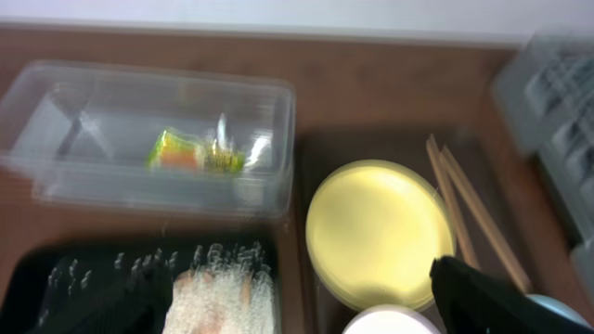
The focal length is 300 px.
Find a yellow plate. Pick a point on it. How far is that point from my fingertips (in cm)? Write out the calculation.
Where the fingertips would meet: pixel (296, 274), depth: about 9.5 cm
Yellow plate: pixel (378, 230), depth: about 39.3 cm
Ahead = object depth - fingertip depth = 39.3 - 9.5 = 29.8 cm
Right of the fingertips: about 10.4 cm
Down from the fingertips: about 4.9 cm
Total distance = sqrt(ahead^2 + right^2 + down^2) = sqrt(29.8^2 + 10.4^2 + 4.9^2) = 31.9 cm
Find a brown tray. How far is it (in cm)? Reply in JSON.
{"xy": [330, 147], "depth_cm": 44.9}
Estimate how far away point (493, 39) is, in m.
0.607
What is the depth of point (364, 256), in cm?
37.6
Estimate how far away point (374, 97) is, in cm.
51.0
